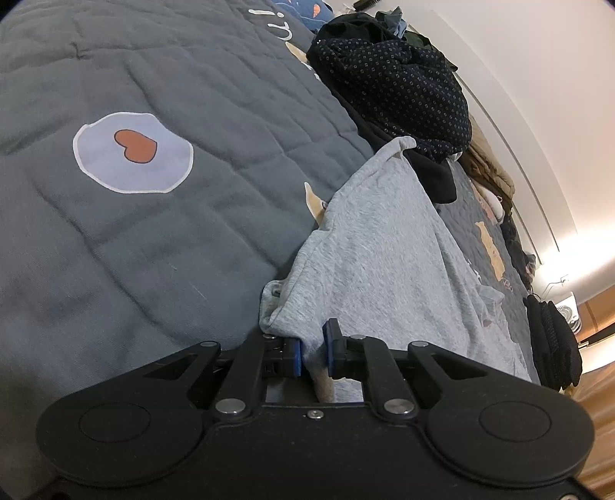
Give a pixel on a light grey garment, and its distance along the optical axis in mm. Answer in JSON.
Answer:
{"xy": [380, 245], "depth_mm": 218}

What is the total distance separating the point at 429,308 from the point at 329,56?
385 millimetres

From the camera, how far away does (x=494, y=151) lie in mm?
1351

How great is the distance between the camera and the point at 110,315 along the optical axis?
0.291ft

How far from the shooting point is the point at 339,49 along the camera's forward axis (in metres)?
0.40

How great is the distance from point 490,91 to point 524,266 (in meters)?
1.00

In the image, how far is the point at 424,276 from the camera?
0.26m

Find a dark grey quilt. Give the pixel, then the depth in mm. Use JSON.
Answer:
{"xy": [162, 215], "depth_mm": 124}

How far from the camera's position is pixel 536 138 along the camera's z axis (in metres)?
1.22

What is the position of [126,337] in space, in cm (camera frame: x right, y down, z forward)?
(-7.3, 3.3, 9.0)

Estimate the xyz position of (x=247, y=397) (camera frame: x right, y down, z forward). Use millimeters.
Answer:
(-17, 36, 64)

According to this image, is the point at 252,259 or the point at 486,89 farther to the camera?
the point at 486,89

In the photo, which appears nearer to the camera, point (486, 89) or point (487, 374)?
point (487, 374)

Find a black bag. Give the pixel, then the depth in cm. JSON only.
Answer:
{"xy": [554, 343], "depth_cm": 66.8}

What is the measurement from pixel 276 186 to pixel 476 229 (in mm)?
708

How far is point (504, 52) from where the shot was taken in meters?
1.09

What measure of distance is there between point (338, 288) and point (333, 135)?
8.01 inches

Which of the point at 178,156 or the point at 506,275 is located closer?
the point at 178,156

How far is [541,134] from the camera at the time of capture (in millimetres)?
1197

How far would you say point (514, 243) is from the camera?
3.782ft

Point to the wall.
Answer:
(538, 77)
